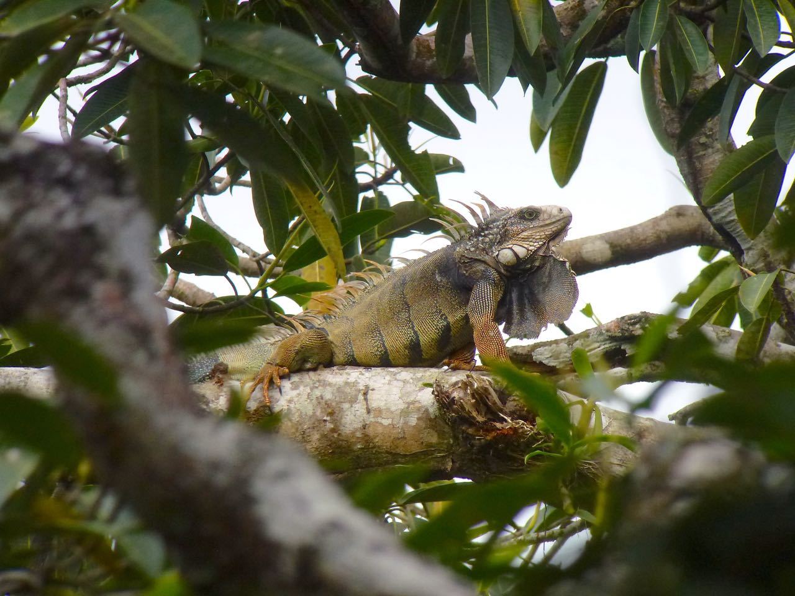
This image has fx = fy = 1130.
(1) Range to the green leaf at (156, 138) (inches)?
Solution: 38.4
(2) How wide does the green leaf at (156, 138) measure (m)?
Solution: 0.047
